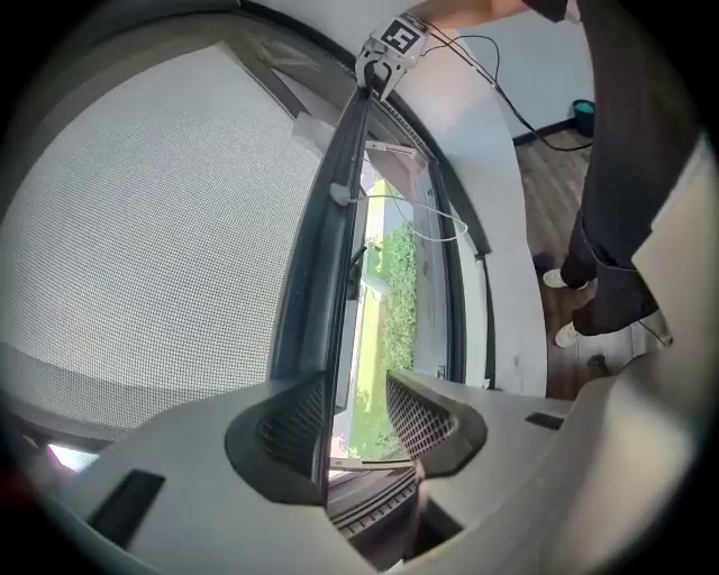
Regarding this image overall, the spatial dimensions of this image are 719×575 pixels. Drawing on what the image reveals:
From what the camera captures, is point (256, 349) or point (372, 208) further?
point (372, 208)

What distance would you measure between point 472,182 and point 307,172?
63.7 cm

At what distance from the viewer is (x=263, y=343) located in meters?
0.29

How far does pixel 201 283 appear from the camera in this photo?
207 mm

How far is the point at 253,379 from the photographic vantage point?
0.862 feet

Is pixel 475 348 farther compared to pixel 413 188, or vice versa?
pixel 475 348

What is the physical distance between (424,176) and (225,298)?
0.66 metres

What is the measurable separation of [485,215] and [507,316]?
0.60 meters

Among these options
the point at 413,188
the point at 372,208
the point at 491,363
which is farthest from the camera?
the point at 491,363

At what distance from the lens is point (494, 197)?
599 mm

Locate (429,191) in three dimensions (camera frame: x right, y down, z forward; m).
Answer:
(0.218, -0.298, 0.469)

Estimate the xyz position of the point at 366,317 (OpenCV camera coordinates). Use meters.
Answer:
(0.022, 0.098, 0.529)

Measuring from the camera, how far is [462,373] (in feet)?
0.94

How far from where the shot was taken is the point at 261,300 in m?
0.30

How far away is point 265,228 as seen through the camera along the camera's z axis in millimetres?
315

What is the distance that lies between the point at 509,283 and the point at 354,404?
1.10 meters

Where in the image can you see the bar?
(331, 224)

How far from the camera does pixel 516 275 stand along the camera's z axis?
843 millimetres
